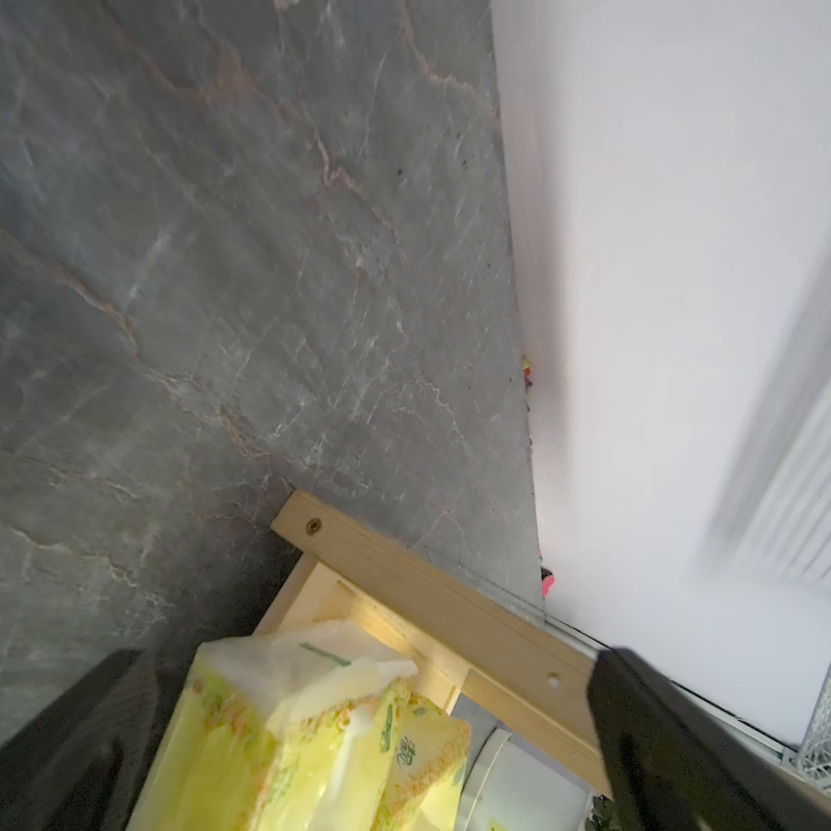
Operator: am I lined up on the yellow-green tissue pack located at (285, 728) to within 1 inch
True or false?
Robot: false
Operator: Report the distance the yellow-green tissue pack located at (285, 728) lies ahead of the fingertips along the gripper's heading.
Robot: about 0.6 inches
